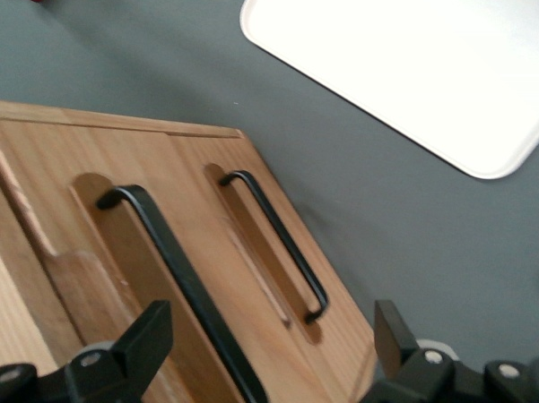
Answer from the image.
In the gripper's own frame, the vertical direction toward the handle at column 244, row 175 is up.
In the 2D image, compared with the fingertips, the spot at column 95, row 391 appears lower.
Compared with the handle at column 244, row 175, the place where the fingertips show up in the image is lower.
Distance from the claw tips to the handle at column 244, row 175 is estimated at 20.5 centimeters.
